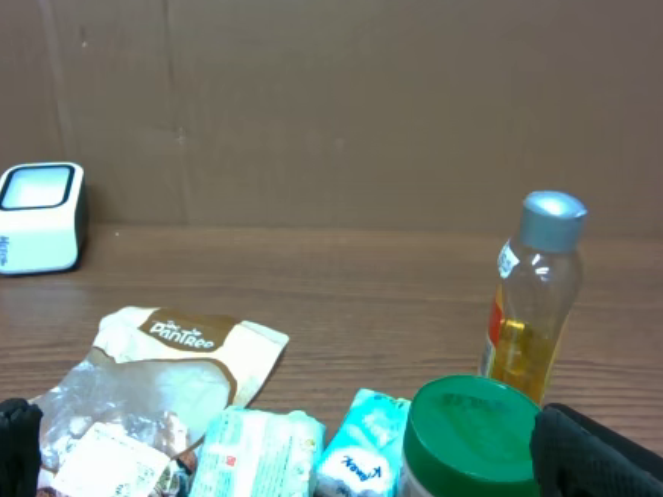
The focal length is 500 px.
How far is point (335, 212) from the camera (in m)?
0.62
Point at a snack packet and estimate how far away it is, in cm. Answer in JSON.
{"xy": [174, 364], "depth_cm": 35.7}
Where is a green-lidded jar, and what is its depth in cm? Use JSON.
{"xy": [469, 482], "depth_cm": 20.2}
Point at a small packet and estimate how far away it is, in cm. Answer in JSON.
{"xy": [262, 446], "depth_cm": 28.1}
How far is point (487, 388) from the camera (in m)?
0.24
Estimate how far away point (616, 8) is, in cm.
50.8
